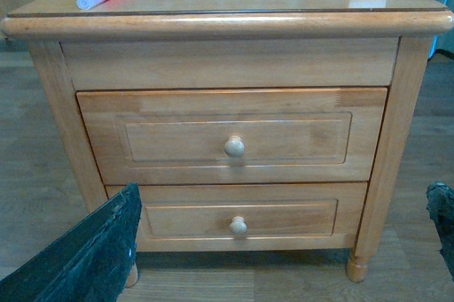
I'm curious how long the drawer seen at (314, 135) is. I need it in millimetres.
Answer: 368 mm
